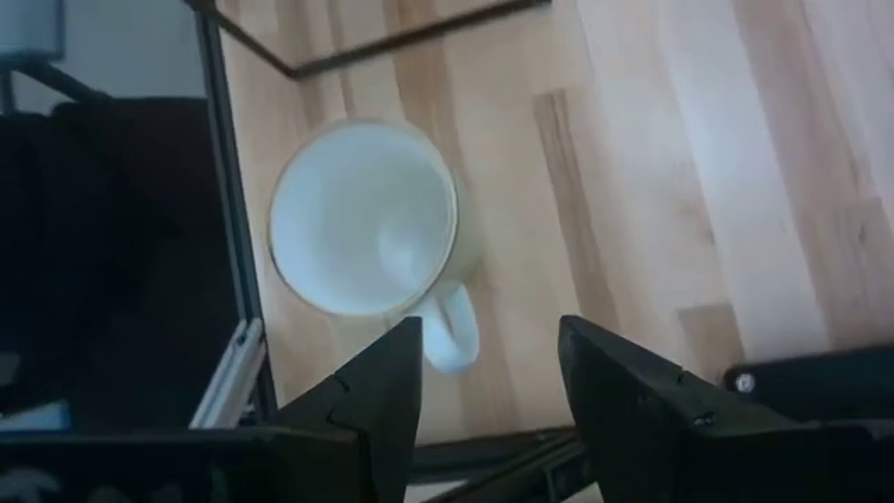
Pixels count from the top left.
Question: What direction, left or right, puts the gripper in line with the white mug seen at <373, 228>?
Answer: Left

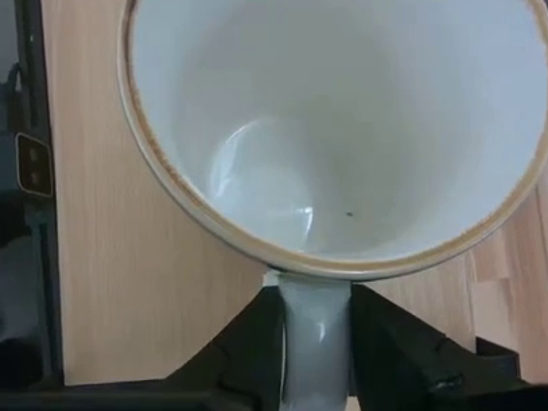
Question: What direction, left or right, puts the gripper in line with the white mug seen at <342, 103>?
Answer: Right

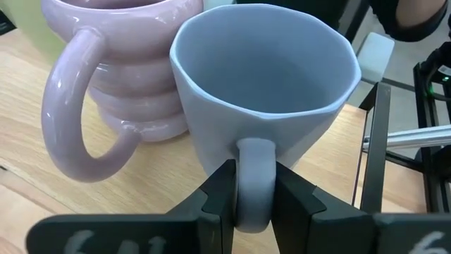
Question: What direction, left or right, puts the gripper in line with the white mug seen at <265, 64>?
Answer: Right

